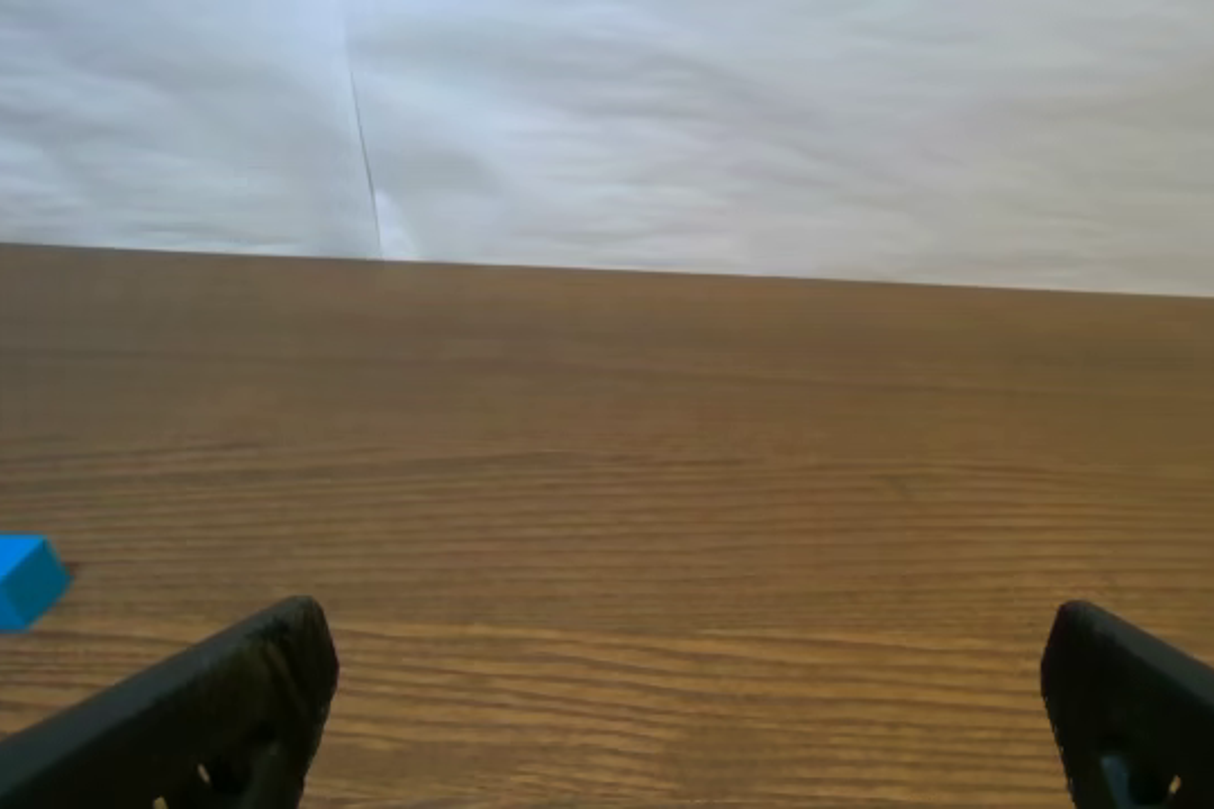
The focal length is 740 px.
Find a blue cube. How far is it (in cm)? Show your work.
Pixel: (19, 574)
Opposite edges: (20, 535), (20, 630)
Size in pixels = 630 − 535 = 95 px
Actual size ≈ 3.8 cm
Depth = focal length × actual size / size in pixels = 740 × 3.8 / 95 = 29.6 cm
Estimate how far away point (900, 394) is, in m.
0.490
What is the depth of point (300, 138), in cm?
56.8
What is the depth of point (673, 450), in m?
0.424
